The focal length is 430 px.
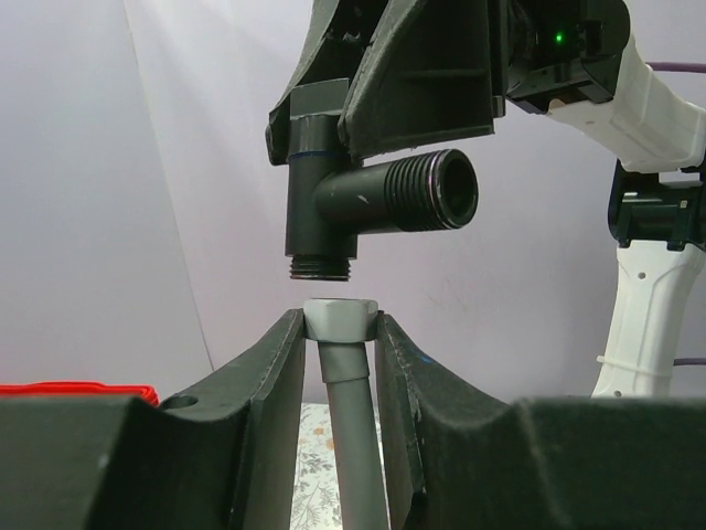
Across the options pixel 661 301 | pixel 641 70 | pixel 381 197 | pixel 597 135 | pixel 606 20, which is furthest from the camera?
pixel 661 301

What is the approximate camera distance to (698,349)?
0.64 m

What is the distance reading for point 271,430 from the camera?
0.08 m

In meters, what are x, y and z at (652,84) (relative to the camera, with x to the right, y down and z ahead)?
(0.248, -0.148, 0.343)

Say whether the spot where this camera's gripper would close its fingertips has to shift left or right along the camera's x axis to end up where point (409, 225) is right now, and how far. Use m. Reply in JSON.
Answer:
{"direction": "right", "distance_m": 0.018}

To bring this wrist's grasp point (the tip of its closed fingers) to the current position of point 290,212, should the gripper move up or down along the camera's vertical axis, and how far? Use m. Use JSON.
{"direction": "up", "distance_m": 0.036}

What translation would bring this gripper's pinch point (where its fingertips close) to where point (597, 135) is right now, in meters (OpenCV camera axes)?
(0.216, -0.131, 0.213)

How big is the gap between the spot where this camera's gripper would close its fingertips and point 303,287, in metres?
0.72

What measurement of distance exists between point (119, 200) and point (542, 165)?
74.5 centimetres

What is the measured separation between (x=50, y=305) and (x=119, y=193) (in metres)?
0.24

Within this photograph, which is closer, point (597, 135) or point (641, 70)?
point (641, 70)

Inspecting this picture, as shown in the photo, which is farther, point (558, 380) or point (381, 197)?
point (558, 380)

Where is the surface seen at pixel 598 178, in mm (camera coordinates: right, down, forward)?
(371, -132, 626)

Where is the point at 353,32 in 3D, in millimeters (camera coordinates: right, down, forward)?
(4, -95, 172)

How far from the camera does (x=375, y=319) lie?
0.14 metres

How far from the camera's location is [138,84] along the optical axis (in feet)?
2.83

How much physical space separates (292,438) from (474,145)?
647 millimetres

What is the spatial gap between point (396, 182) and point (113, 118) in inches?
34.42

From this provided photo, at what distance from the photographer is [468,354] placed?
773mm

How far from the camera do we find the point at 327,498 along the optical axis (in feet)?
2.00

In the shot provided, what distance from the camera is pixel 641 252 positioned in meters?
0.42

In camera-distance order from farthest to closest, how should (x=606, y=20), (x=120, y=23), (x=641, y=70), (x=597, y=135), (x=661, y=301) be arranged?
(x=120, y=23) → (x=661, y=301) → (x=597, y=135) → (x=641, y=70) → (x=606, y=20)

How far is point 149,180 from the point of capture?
88.2 centimetres

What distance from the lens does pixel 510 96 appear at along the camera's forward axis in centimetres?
31.9

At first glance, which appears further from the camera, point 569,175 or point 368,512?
point 569,175

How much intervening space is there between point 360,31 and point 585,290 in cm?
63.7

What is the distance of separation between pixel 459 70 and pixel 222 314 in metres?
0.88
